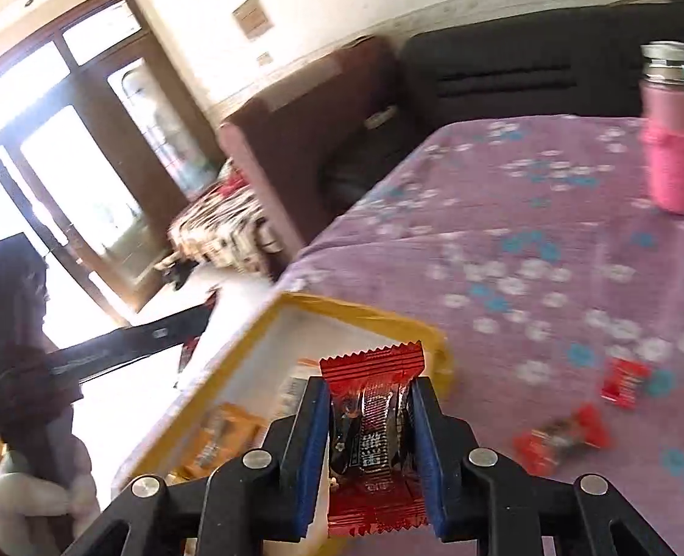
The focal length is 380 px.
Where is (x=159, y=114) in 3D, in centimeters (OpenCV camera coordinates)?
(-160.3, -142.5, 275.9)

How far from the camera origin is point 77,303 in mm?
2424

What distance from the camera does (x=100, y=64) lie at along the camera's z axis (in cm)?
226.4

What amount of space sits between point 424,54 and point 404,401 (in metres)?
1.688

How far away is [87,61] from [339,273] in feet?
10.688

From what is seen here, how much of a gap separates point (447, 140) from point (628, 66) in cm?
93.0

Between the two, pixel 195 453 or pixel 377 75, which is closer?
pixel 195 453

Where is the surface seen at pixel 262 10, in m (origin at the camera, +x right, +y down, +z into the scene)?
(-0.538, -1.721, 1.926)

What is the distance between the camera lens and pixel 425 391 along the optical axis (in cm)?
10.5

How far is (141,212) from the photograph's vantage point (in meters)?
2.811

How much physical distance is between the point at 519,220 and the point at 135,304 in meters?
3.138

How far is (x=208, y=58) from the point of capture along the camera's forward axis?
2.566 m

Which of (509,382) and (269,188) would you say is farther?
(269,188)

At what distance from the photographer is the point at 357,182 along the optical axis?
4.504ft

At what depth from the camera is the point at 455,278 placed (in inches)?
15.08

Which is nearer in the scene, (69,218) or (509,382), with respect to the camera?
(509,382)

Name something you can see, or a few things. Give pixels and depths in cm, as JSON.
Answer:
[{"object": "pink bottle", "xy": [676, 159], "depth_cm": 24.7}, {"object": "red wrapped snack", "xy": [373, 421], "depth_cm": 11.1}]

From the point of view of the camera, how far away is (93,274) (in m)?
2.547
